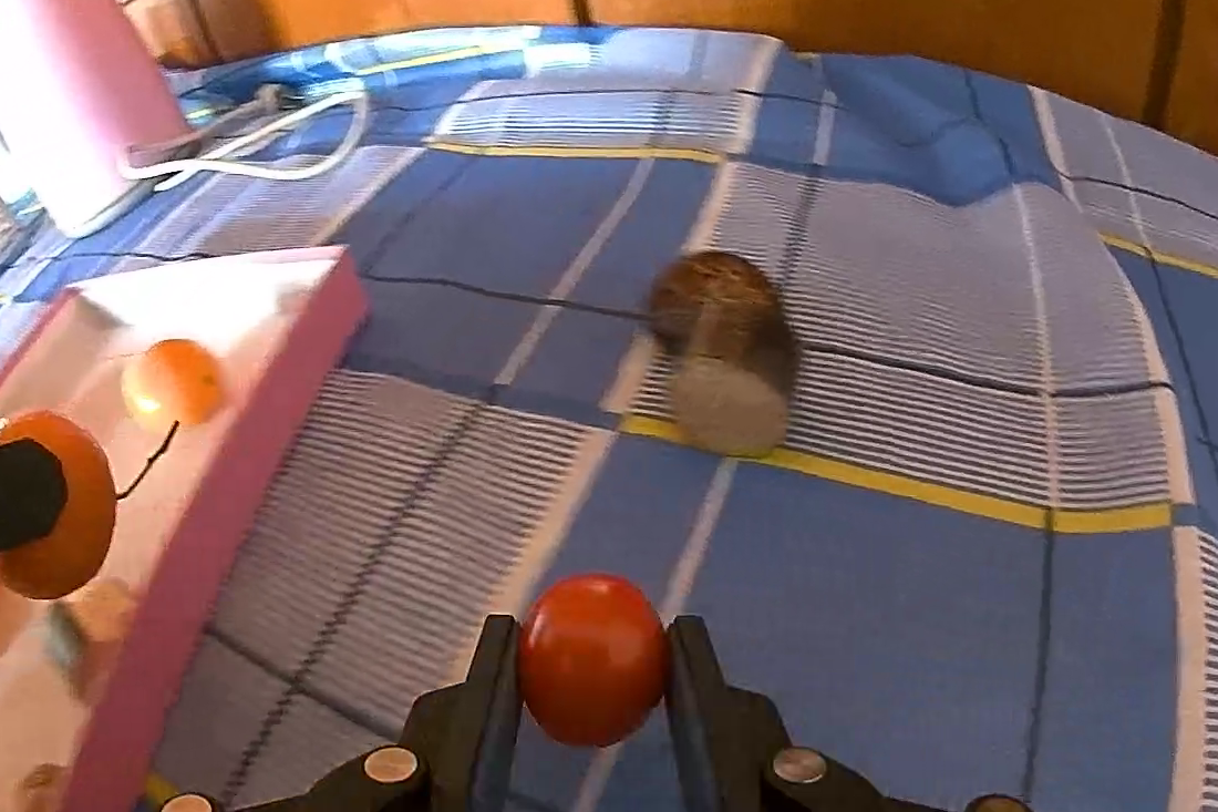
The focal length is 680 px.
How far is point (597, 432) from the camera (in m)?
0.197
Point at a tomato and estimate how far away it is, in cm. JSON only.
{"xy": [591, 658], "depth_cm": 10.6}
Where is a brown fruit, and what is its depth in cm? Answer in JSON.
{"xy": [724, 346], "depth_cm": 16.8}
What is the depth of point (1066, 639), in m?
0.130
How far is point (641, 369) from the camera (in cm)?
21.2
